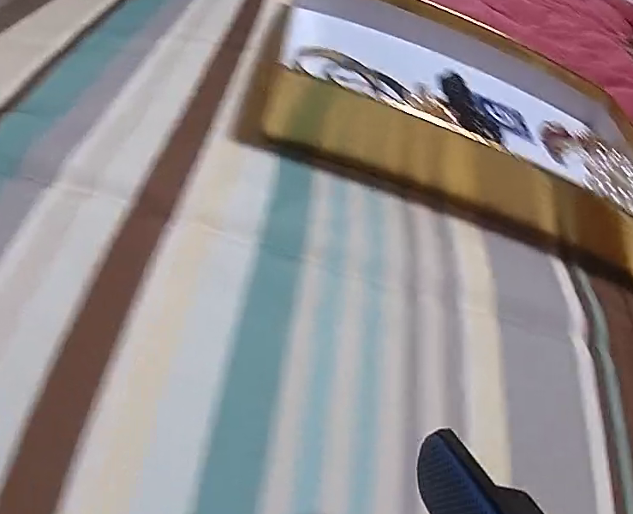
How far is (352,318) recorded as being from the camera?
194 millimetres

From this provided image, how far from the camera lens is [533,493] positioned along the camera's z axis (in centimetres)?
16.7

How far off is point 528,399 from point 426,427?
0.055 metres

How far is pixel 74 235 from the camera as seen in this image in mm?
178

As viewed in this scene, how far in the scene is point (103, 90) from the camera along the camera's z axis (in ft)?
0.817

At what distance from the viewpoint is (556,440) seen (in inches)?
7.36

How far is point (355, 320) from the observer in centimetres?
19.4

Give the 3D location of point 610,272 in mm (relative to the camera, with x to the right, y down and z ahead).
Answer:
(183, 7, 288)

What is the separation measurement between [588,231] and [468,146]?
0.309ft

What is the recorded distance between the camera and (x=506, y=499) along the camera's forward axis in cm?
8.7

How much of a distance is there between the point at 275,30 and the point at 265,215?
21.4cm

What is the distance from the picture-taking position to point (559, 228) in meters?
0.279

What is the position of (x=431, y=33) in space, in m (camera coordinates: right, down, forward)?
(0.107, -0.191, 0.424)

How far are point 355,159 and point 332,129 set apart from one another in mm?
20

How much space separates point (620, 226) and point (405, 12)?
254 mm

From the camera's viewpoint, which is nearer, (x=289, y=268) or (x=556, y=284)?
(x=289, y=268)

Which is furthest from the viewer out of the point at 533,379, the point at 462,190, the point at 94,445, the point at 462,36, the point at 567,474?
the point at 462,36

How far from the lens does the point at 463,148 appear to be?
0.254 m

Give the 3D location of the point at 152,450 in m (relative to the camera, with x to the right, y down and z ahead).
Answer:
(-0.044, 0.054, 0.135)

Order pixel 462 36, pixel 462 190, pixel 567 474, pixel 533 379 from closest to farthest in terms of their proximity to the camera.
pixel 567 474, pixel 533 379, pixel 462 190, pixel 462 36

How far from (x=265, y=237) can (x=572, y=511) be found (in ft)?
0.536

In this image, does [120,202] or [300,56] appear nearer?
[120,202]

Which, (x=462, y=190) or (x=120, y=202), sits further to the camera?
(x=462, y=190)
